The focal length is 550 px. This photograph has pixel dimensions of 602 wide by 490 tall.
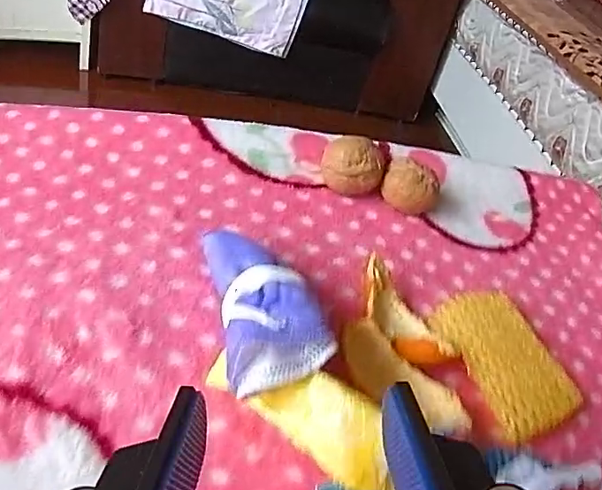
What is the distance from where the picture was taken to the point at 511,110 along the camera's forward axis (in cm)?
110.2

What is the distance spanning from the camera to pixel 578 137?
871 mm

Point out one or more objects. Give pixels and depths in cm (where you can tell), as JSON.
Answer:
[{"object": "orange peel", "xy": [392, 317]}, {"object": "yellow wrapper", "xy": [332, 430], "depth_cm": 16.8}, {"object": "yellow foam net", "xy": [505, 362]}, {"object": "pink dotted blanket", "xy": [20, 230], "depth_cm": 25.2}, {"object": "purple wrapper", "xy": [268, 317], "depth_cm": 19.2}]

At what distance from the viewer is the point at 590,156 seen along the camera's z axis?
0.84 metres

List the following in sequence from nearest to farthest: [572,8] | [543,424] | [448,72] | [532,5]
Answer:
[543,424] < [532,5] < [572,8] < [448,72]

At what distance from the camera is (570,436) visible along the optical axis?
235mm

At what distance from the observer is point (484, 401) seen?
23.5 centimetres

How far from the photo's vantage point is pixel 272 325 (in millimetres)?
190

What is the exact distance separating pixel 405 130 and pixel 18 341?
4.628 ft

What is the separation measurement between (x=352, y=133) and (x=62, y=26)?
85.9cm

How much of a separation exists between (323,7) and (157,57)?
45.4 cm

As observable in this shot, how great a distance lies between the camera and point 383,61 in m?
1.40

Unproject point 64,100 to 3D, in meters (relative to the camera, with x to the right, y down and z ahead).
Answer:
(-0.616, -0.380, 1.294)

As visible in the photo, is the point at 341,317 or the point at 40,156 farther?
the point at 40,156

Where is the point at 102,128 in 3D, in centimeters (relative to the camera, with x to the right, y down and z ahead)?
(-12.2, -7.2, 31.6)

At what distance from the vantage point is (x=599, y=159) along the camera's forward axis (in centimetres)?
81.2

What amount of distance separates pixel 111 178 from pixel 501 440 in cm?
24.5

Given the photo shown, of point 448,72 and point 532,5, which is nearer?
point 532,5
